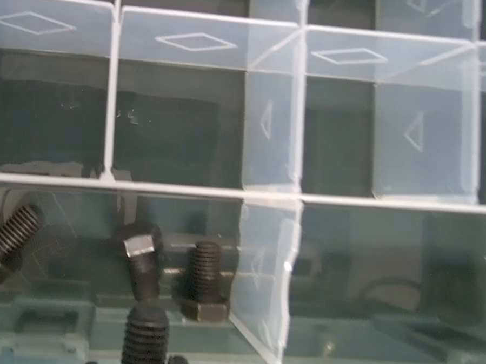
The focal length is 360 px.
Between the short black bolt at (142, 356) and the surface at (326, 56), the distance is 151 millimeters.
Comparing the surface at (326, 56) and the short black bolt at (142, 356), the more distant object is the surface at (326, 56).
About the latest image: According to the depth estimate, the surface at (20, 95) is 162 millimeters from the camera.
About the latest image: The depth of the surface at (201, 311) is 171 millimeters.
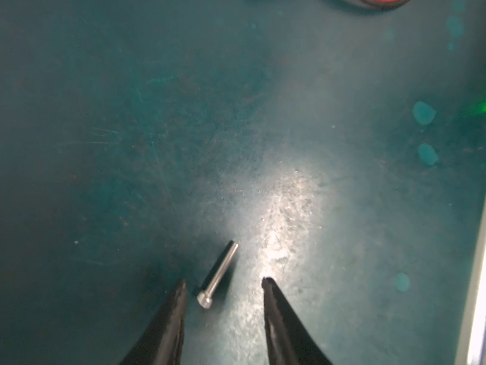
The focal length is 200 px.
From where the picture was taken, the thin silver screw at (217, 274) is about 117 millimeters away.
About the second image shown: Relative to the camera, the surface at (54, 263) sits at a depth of 97 millimeters.
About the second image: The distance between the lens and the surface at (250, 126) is 126 millimeters.
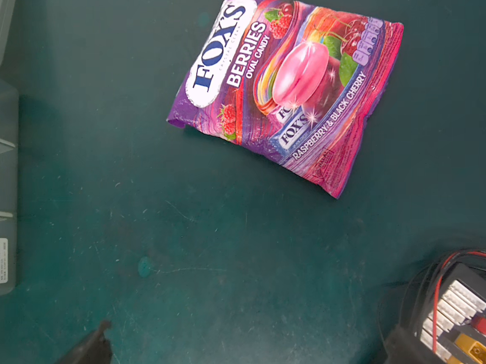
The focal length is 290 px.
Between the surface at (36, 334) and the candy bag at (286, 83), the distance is 277 millimeters.
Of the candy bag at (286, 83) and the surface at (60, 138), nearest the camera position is the candy bag at (286, 83).
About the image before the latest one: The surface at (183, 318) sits 103 millimeters from the camera.
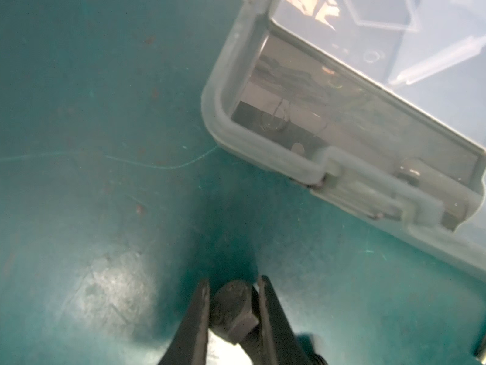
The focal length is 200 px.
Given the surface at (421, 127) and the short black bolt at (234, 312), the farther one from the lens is the surface at (421, 127).
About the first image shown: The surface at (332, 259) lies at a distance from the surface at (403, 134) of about 68 millimeters.
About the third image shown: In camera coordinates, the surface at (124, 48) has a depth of 289 millimeters.
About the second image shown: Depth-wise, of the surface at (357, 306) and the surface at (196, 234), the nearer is the surface at (196, 234).
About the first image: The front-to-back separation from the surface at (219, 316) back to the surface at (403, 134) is 32 millimeters.
